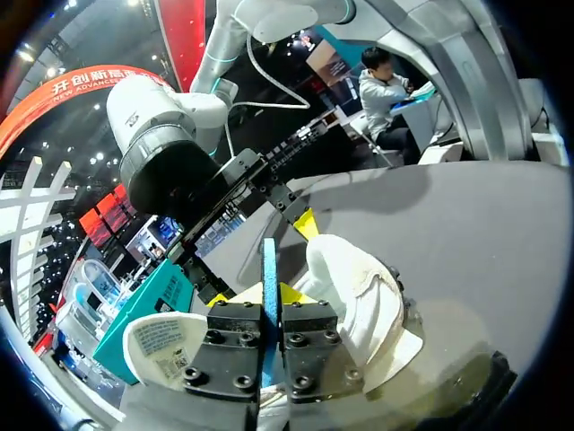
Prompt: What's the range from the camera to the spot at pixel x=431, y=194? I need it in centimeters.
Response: 21.2

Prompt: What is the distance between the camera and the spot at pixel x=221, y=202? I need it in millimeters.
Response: 168

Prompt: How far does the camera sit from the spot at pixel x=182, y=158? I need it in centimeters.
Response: 11.2

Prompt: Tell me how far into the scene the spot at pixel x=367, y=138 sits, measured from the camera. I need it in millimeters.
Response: 1415

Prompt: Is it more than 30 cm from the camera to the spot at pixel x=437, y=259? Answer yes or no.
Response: No

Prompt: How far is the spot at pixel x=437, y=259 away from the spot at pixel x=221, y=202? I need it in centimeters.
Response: 22.4

